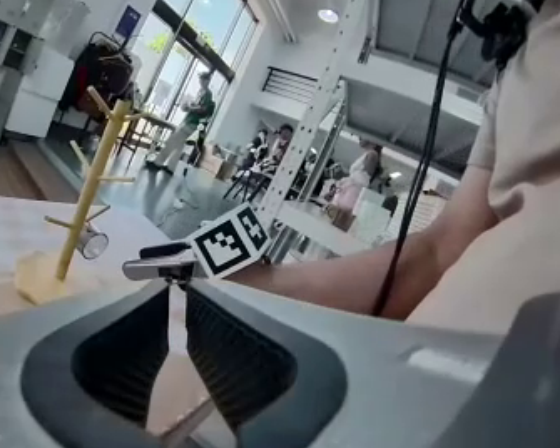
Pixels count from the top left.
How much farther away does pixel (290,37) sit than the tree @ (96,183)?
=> 17.5 feet
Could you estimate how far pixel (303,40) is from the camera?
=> 18.6 feet
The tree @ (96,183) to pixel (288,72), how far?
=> 22.3 feet
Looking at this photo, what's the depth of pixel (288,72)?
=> 19.5 feet
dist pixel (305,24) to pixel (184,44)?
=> 11.8 feet
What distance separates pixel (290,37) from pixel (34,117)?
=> 20.7 feet
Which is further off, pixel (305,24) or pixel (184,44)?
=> pixel (305,24)
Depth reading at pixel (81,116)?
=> 7.9 feet
